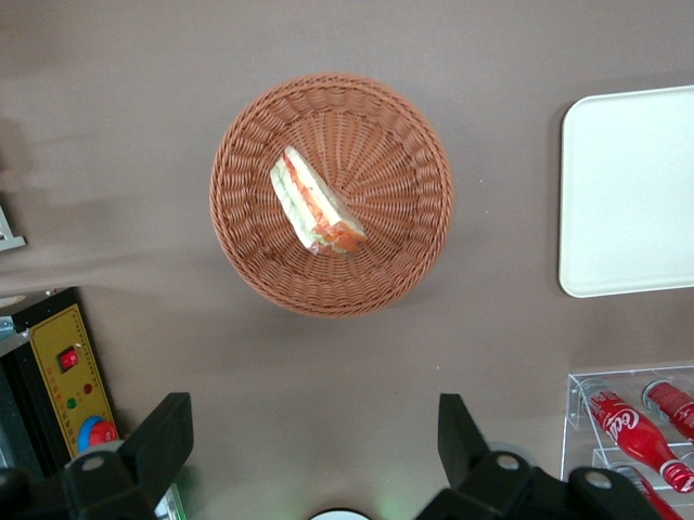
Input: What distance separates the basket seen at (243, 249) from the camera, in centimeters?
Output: 53.8
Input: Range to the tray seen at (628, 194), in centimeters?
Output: 55.5
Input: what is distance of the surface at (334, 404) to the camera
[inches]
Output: 25.1
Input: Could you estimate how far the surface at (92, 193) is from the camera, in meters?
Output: 0.559
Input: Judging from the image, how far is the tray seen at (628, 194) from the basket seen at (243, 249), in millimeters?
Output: 512
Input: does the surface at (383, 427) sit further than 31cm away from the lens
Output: Yes.
